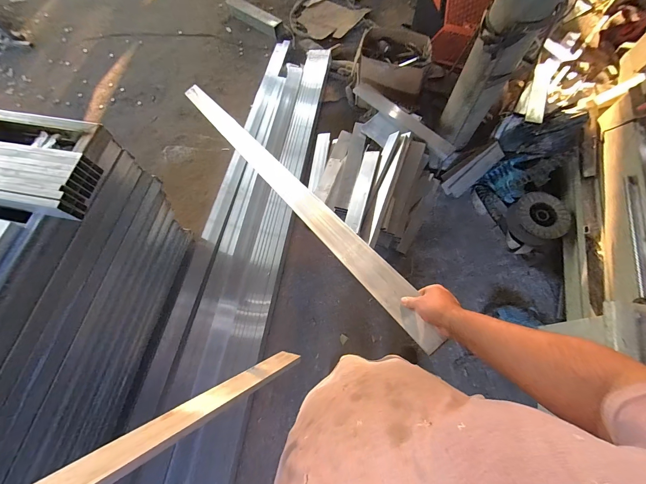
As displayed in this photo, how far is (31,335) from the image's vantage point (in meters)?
0.811

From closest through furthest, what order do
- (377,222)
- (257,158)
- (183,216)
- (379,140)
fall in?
(257,158) < (377,222) < (379,140) < (183,216)

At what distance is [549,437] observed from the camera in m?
0.236

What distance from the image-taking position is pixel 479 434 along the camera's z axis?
249 millimetres

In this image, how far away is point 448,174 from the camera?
1554mm

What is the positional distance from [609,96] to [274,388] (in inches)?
81.56

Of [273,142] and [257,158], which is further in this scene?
[273,142]

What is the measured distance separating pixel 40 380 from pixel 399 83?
1.919 m

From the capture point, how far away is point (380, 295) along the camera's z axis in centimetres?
66.1

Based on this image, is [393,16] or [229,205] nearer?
[229,205]

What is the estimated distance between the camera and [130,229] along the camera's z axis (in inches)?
42.26

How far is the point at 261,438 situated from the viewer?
1.260 m

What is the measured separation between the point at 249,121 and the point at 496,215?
4.938ft

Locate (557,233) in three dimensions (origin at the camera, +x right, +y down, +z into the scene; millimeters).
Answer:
(1110, -38, 1366)

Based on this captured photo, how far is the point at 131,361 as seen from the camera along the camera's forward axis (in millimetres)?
1223

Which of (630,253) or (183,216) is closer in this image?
(630,253)

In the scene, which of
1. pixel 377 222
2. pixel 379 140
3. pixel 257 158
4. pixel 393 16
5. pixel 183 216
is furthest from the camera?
pixel 393 16

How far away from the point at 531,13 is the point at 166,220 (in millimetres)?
1596

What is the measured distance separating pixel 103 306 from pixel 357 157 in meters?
1.259

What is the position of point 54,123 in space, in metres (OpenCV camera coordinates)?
(-0.871, -0.384, 0.932)

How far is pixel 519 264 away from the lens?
144.8cm

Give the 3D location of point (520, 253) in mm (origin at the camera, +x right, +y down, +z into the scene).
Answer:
(995, 60, 1447)

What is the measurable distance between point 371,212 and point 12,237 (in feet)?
3.951
